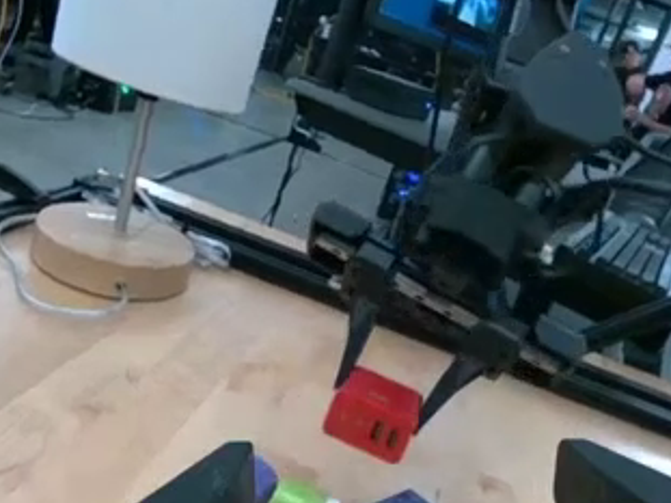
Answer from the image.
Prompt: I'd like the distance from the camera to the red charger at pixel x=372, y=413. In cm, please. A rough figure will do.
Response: Maybe 37 centimeters.

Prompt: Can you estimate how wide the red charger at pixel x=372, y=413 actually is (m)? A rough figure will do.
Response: 0.05 meters or so.

